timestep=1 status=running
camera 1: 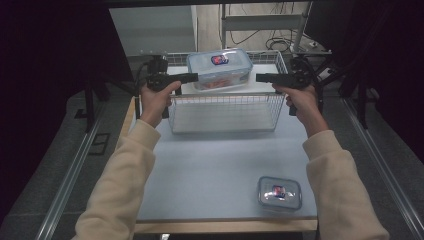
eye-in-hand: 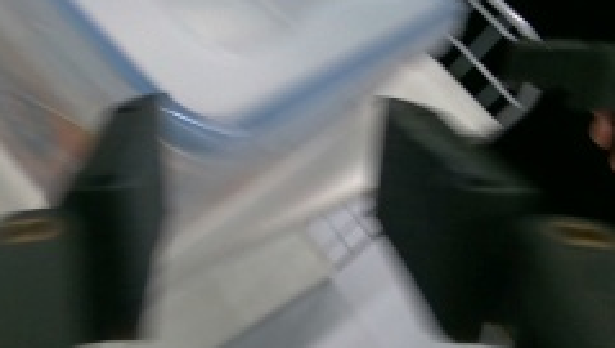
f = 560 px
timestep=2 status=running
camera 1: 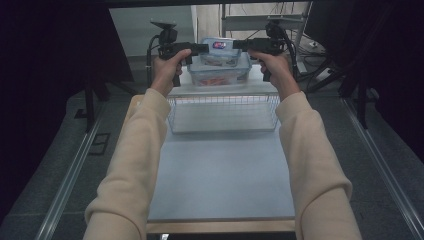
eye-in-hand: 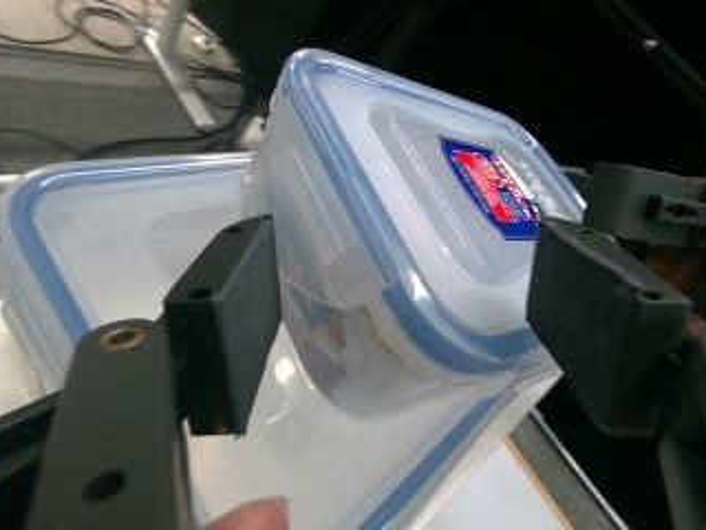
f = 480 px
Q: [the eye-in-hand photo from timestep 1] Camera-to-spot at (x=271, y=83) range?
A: Looks like 14 cm.
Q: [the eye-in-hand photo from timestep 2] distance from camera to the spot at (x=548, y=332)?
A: About 10 cm from the camera.
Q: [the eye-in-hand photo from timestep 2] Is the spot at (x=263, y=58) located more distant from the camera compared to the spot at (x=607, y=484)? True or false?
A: True.
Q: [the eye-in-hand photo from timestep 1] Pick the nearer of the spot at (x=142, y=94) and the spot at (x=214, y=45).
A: The spot at (x=142, y=94) is in front.
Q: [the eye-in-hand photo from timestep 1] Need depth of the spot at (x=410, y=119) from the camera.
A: About 11 cm from the camera.
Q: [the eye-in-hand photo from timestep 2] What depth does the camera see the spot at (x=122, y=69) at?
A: It's 165 cm away.
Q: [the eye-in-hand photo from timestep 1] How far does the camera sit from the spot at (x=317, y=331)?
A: 45 cm from the camera.
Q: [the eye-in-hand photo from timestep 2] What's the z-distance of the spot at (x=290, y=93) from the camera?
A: 11 cm.
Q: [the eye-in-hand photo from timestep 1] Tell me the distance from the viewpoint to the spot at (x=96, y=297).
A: It's about 8 cm away.
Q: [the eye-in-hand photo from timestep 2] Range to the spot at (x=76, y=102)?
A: Somewhere near 144 cm.
